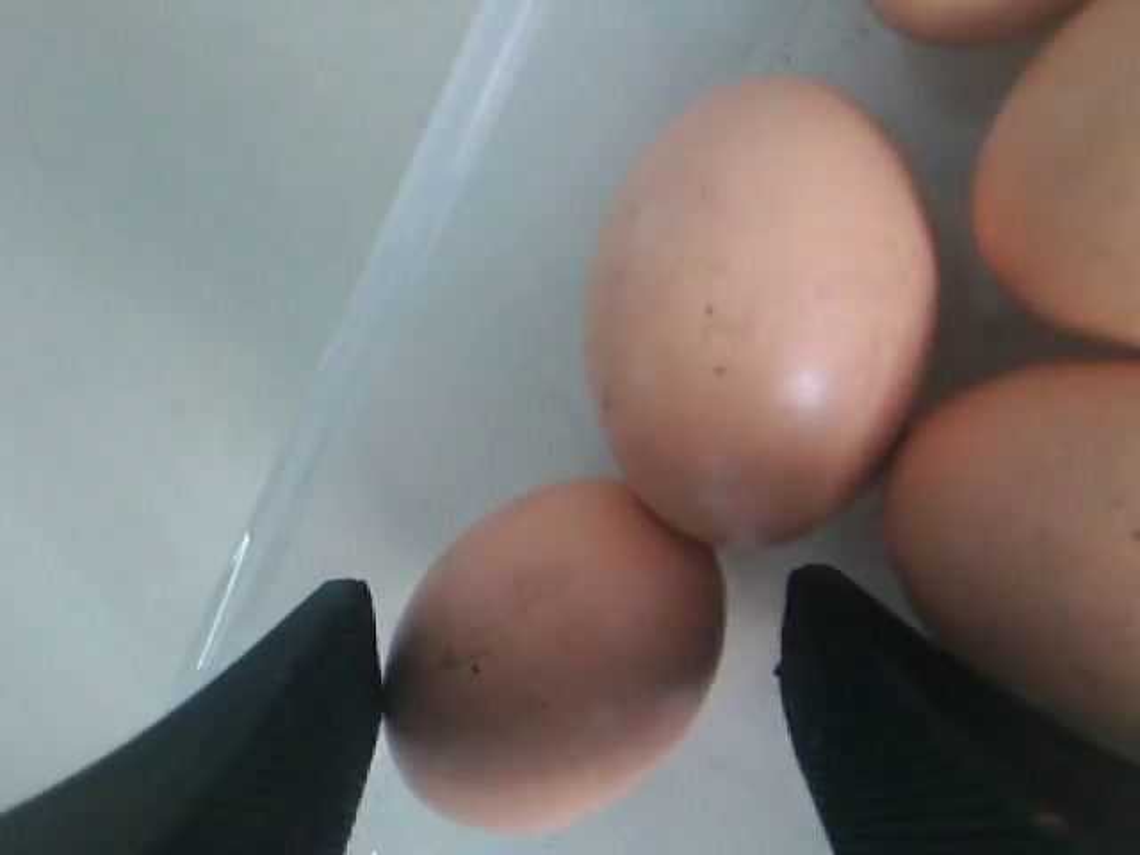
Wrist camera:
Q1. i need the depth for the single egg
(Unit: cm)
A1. The single egg is at a depth of 10.1 cm.

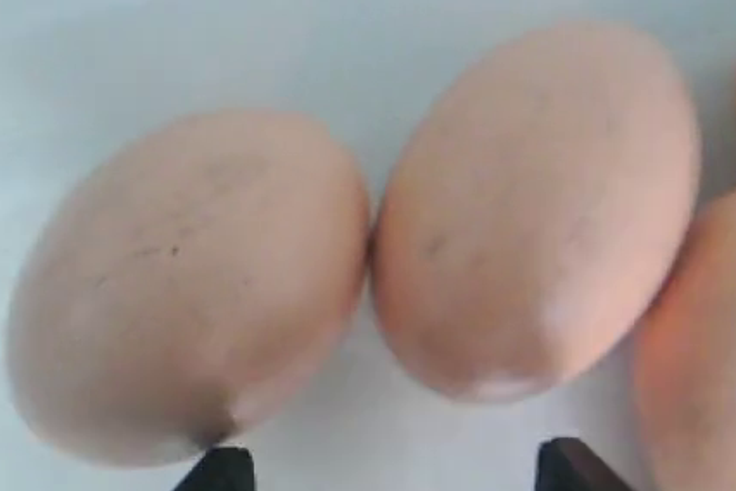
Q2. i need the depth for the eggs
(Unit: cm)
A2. The eggs is at a depth of 11.4 cm.

